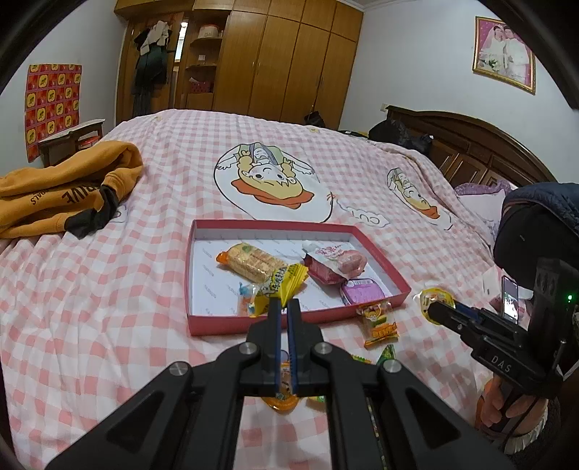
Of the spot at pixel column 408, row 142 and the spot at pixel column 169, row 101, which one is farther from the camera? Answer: spot at pixel column 169, row 101
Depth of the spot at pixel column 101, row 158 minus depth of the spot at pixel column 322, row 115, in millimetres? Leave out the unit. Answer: -2146
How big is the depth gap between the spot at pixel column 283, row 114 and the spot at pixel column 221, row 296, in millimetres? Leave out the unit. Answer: 2100
